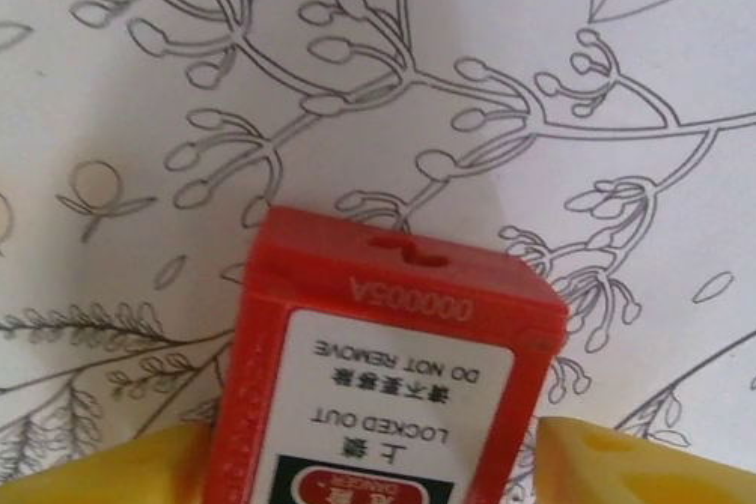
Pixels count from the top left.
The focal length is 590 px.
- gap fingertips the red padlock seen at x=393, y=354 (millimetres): 31
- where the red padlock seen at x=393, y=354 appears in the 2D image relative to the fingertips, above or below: above
